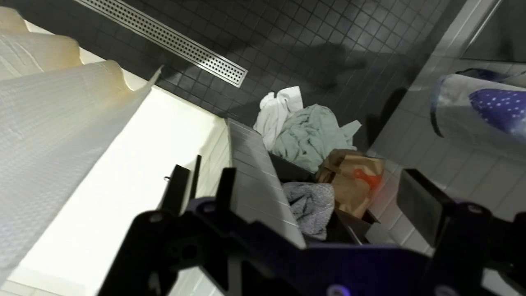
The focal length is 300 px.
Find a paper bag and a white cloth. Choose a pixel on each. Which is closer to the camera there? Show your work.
Paper bag: at (349, 169), depth: about 100.4 cm
White cloth: at (278, 106), depth: about 115.3 cm
Depths: 100.4 < 115.3
Answer: paper bag
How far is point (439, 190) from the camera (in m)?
0.133
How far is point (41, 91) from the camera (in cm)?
57.3
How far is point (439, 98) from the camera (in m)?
0.855
